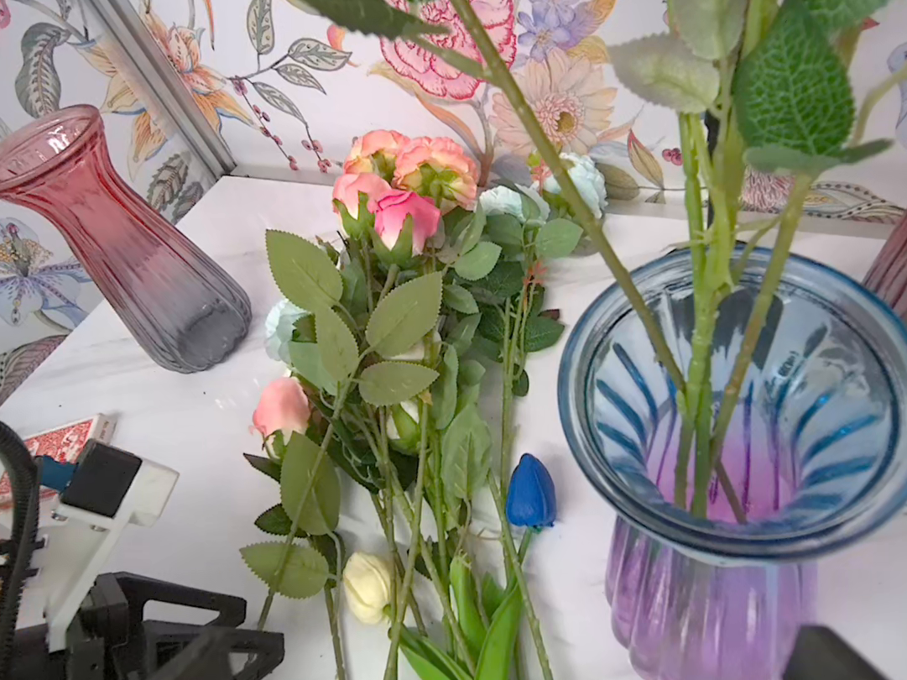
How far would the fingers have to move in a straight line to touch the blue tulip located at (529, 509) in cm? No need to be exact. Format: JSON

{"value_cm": 26}

